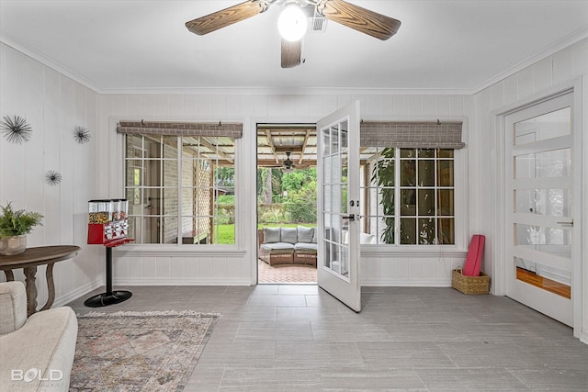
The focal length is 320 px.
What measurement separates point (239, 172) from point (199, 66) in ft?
4.13

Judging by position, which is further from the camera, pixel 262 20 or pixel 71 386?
pixel 262 20

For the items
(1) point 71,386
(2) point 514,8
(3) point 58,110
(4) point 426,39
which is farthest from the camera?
(3) point 58,110

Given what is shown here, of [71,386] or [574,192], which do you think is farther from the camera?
[574,192]

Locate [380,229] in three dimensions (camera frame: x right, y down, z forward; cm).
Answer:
(109, 42, 403)

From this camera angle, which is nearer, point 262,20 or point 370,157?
point 262,20

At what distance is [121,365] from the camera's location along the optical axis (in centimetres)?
211

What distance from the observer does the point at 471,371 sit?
2082 mm

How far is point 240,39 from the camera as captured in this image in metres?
2.69

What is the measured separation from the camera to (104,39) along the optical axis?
8.80 feet

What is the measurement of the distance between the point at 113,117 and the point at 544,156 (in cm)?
467

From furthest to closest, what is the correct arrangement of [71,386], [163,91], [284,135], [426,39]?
[284,135]
[163,91]
[426,39]
[71,386]

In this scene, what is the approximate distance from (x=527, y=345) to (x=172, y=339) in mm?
2709

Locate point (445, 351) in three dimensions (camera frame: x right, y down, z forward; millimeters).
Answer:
(1099, 1129, 2330)

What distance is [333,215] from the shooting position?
142 inches

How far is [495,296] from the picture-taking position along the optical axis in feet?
11.6

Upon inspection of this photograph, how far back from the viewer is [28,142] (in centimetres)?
283

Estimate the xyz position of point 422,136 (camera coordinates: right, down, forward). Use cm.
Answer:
(155, -72, 387)

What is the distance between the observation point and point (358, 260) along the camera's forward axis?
309 cm

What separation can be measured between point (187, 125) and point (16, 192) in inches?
70.1

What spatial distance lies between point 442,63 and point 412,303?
245cm

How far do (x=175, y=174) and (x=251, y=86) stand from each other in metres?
1.44

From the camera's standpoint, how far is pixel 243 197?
3934 mm
